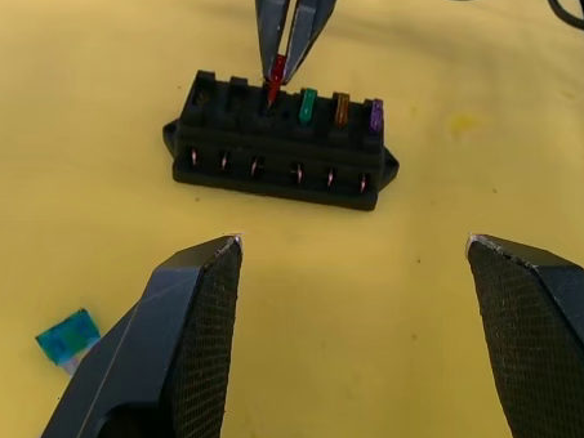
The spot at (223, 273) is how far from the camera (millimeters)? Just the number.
87

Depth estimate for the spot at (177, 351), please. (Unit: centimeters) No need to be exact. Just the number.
6

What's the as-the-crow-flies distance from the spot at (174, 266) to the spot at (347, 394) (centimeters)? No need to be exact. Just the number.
12

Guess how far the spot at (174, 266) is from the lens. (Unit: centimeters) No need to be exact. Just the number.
8

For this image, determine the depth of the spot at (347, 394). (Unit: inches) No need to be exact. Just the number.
7

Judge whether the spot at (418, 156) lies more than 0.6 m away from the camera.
No.

